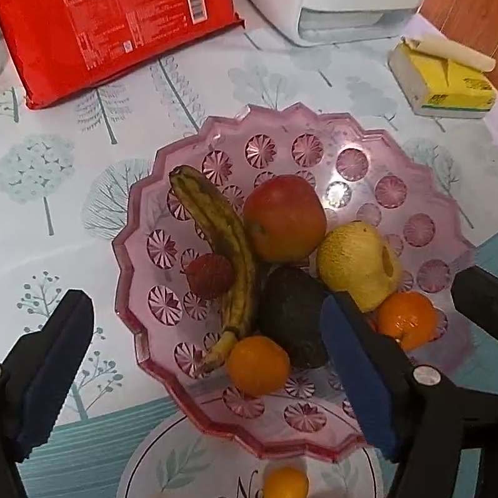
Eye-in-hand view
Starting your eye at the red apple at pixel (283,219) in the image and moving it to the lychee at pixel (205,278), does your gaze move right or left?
Left.
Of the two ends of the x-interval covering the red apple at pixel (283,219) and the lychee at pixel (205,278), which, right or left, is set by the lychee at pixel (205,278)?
Left.
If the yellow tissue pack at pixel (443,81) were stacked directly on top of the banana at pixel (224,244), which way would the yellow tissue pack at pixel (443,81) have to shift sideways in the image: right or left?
Left.
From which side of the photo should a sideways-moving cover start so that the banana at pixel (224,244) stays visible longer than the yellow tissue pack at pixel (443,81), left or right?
Right.
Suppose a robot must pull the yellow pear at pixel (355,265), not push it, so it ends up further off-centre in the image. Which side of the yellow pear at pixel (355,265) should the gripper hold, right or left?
Right.
